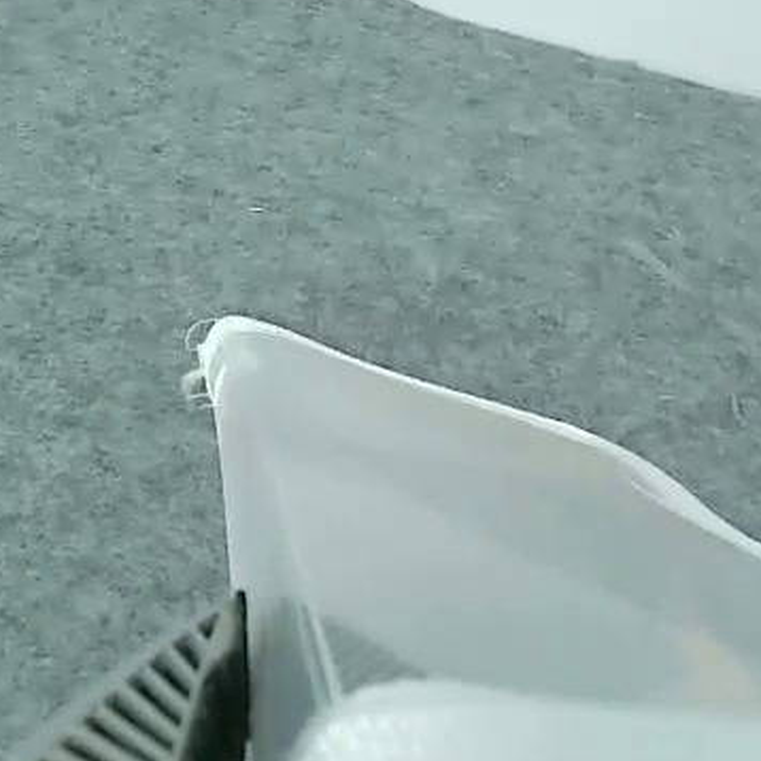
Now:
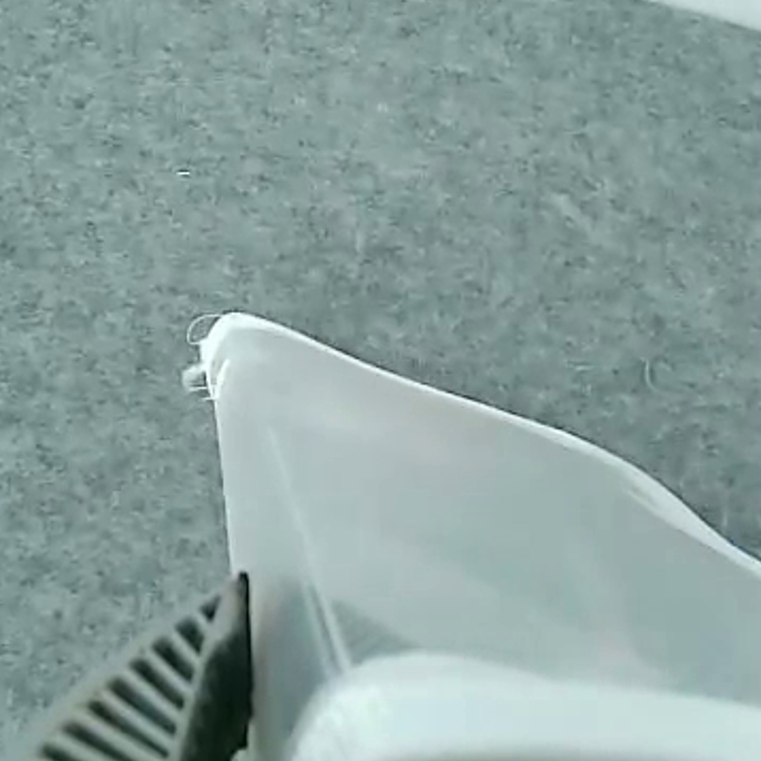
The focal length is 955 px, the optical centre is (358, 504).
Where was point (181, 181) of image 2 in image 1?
[253, 216]
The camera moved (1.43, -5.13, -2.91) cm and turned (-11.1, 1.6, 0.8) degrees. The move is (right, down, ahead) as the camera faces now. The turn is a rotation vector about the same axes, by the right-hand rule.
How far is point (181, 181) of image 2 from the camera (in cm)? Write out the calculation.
Match in image 1: (253, 216)
Lens distortion: small
Without the rotation = (253, 216) rotated by (11.1, -1.6, -0.8) degrees = (210, -1)
Shift in y = -1 − 181 = -182 px
Pixels from centre = -1 − 504 = -505 px
Depth = (focal length × move down − pixels from centre × move ahead) / shift = (955 × (-5.13) − (-505) × (-2.91)) / (-182) = (-4899.15 − 1469.55) / (-182) = -6368.7 / (-182) = 35.0 cm
